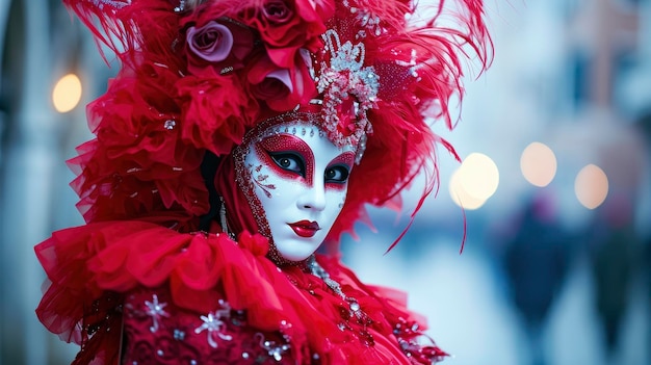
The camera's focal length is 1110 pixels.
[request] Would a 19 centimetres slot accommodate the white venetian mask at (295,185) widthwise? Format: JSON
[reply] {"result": true}
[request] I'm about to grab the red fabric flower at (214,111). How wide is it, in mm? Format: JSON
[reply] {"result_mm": 110}
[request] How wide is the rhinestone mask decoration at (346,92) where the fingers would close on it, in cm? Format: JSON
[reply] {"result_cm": 8.5}
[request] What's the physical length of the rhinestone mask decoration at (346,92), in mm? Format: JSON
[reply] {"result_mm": 196}
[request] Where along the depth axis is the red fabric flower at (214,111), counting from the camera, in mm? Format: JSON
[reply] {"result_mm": 1518}
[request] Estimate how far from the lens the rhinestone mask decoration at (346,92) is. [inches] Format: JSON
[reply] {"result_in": 64.4}
